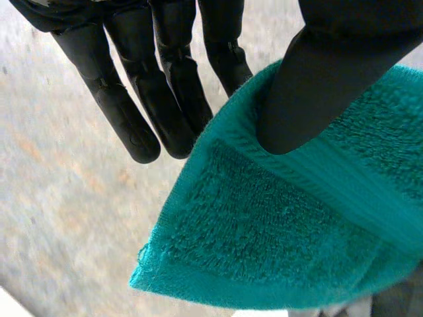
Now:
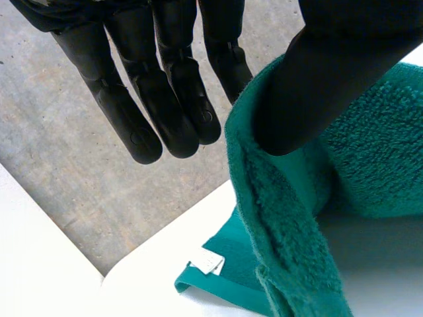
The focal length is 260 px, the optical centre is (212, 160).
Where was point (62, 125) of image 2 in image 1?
[92, 266]
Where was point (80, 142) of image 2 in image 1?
[111, 280]
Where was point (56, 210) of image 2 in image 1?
out of view
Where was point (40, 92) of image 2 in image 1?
[69, 240]
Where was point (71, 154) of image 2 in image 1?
[103, 294]
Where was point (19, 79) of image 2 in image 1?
[50, 232]
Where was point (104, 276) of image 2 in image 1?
out of view
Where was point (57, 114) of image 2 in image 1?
[87, 257]
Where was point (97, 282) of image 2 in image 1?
out of view
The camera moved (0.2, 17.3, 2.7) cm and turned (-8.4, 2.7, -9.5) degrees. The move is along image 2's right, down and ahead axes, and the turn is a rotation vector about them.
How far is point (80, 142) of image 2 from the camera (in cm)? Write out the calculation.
Match in image 1: (111, 280)
Lens distortion: small
Without the rotation = (111, 280) rotated by (8.4, -2.7, 9.5) degrees = (87, 220)
Parallax in y = 220 - 142 = 78 px
Pixels from centre = 220 - 160 = 60 px
Depth = (focal length * move down - pixels from centre * move ahead) / parallax = (260 * 17.3 - 60 * 2.7) / 78 = (4498 - 162) / 78 = 4336 / 78 = 55.6 cm
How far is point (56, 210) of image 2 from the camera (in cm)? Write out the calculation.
Match in image 1: out of view, so can't triangulate
Depth ~ 55.3 cm
